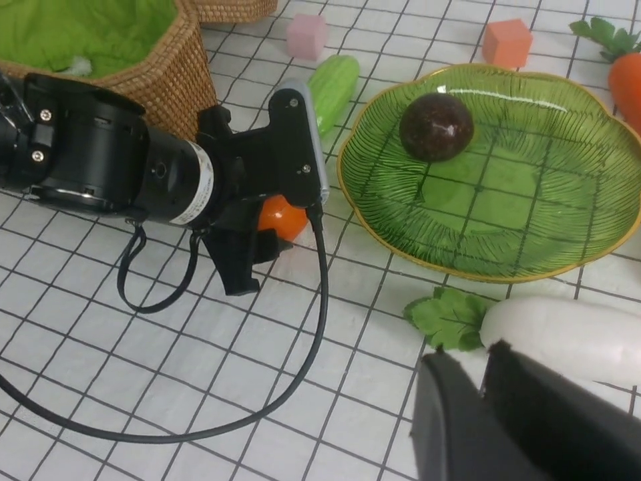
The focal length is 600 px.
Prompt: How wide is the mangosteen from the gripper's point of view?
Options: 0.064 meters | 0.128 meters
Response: 0.064 meters

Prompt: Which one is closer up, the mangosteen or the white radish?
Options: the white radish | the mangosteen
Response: the white radish

